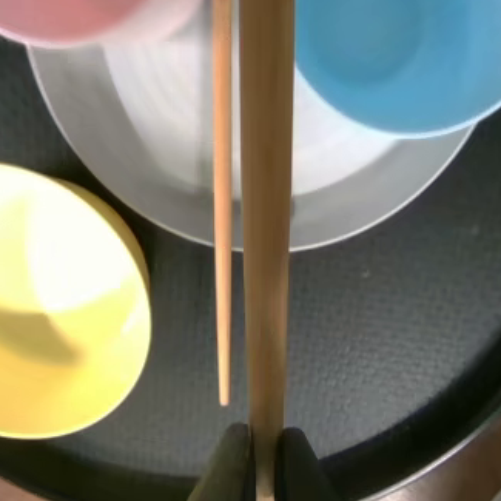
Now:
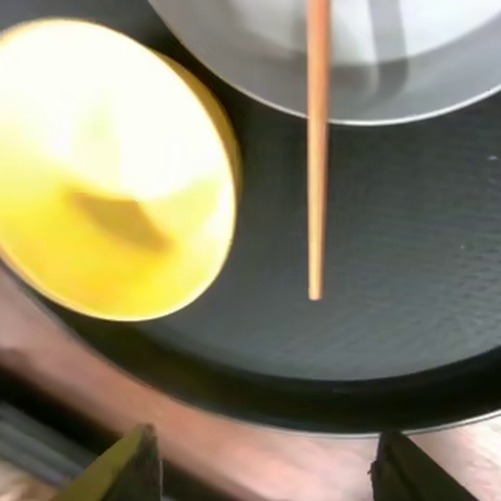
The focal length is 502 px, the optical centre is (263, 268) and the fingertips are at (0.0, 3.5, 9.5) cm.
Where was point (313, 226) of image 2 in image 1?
[221, 336]
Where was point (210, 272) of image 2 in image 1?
[128, 382]
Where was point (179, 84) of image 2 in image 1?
[90, 211]
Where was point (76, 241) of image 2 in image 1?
out of view
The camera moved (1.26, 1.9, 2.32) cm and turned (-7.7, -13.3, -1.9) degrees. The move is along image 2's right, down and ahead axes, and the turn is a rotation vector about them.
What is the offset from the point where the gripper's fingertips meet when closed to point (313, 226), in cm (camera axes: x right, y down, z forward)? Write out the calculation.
In image 1: (221, 336)
Lens distortion: small
Corrected for the turn = (221, 336) rotated by (7.7, 13.3, 1.9) degrees = (337, 269)
Parallax in y = 269 - 226 = 43 px
Pixels from centre = 269 - 268 = 1 px
Depth = (focal length * move down - pixels from centre * move ahead) / parallax = (502 * 1.9 - 1 * 2.32) / 43 = (953.8 - 2.32) / 43 = 951.48 / 43 = 22.1 cm
Right of the camera = (x - centre x) * depth / focal length = (313 - 263) * 22.1 / 502 = 2.2 cm
Down from the camera = (y - centre y) * depth / focal length = (226 - 268) * 22.1 / 502 = -1.8 cm
From the fingertips = (right, down, depth) - fingertips = (2.2, -1.8, 22.1) - (0.0, 3.5, 9.5) = (2.2, -5.3, 12.6) cm
Between the fingers? no
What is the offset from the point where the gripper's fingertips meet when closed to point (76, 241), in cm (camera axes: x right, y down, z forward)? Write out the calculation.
In image 1: out of view, so can't triangulate
Depth by eye ~ 24.5 cm
Right of the camera = (x - centre x) * depth / focal length = (76 - 263) * 24.5 / 502 = -9.1 cm
Down from the camera = (y - centre y) * depth / focal length = (241 - 268) * 24.5 / 502 = -1.3 cm
From the fingertips = (right, down, depth) - fingertips = (-9.1, -1.3, 24.5) - (0.0, 3.5, 9.5) = (-9.1, -4.8, 15.0) cm
Between the fingers? no
